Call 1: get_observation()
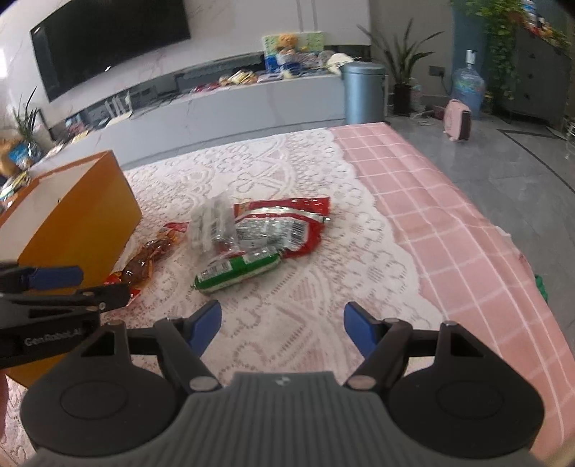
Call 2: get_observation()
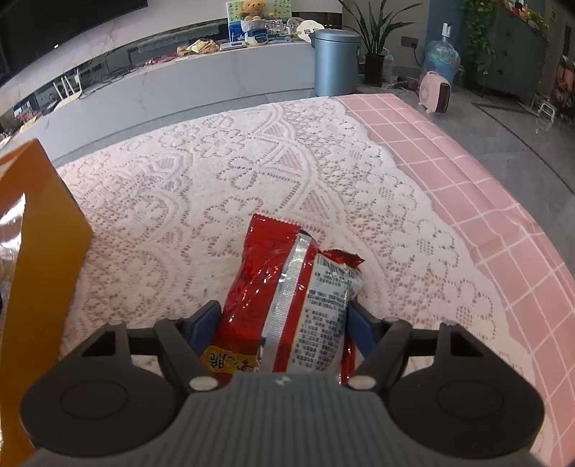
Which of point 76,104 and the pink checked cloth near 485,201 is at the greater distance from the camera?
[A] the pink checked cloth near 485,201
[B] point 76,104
[B]
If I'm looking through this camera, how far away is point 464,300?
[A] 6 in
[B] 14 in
[A]
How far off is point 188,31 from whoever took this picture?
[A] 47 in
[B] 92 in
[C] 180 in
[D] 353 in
[A]
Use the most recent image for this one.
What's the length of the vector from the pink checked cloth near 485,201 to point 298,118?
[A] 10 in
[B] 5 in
[A]
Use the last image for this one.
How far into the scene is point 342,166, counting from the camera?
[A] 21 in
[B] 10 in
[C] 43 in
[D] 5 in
[B]
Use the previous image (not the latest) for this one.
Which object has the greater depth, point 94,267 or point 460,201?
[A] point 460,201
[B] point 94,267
[A]
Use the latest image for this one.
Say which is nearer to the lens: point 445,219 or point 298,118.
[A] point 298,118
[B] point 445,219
[B]
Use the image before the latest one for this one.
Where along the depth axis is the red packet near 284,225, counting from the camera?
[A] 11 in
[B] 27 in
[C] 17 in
[A]
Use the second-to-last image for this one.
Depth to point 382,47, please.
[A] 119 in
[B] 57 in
[B]
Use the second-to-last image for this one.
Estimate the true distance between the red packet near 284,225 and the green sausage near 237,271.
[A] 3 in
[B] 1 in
[A]
